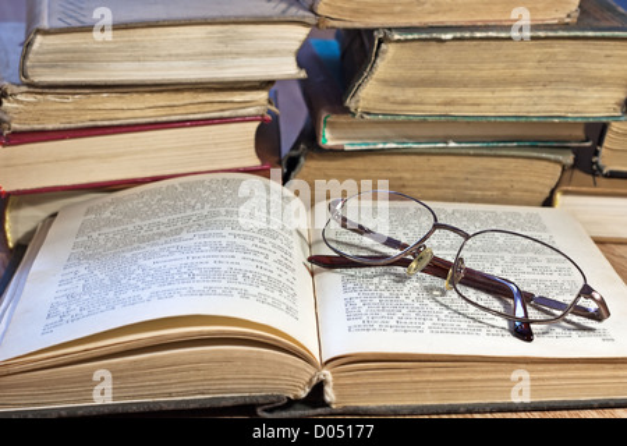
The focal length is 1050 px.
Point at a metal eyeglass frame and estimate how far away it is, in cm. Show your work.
Location: (459, 269)
Opposite edges: (325, 227), (606, 317)
Span in the image = √((606 − 325)² + (317 − 227)²) = 295 px
Physical span ≈ 12.9 cm
Depth = focal length × physical span / span in the image = 1050 × 12.9 / 295 = 45.9 cm
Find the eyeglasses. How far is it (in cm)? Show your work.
Location: (474, 264)
Opposite edges: (329, 219), (608, 308)
Span in the image = √((608 − 329)² + (308 − 219)²) = 293 px
Physical span ≈ 13.1 cm
Depth = focal length × physical span / span in the image = 1050 × 13.1 / 293 = 46.9 cm
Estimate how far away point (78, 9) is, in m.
0.467
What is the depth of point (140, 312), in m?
0.409
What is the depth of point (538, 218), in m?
0.507
